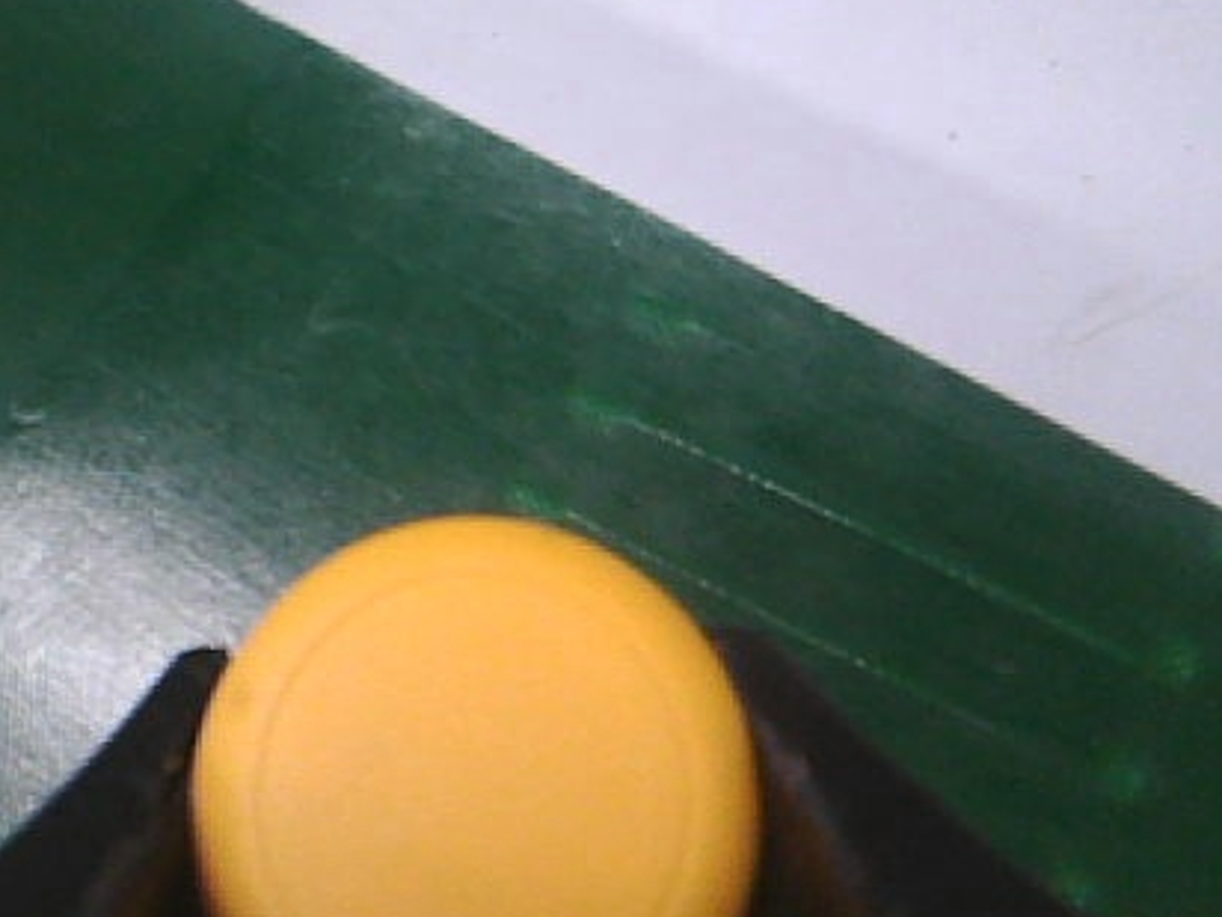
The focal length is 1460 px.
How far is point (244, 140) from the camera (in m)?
0.210
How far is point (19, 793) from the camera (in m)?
0.176
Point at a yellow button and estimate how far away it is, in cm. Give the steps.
Location: (479, 781)
Edge pixels: (197, 808), (757, 808)
Apparent span = 757 − 197 = 560 px
Physical span ≈ 3.5 cm
Depth = focal length × physical span ÷ apparent span = 1460 × 3.5 ÷ 560 = 9.1 cm
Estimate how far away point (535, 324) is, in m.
0.195
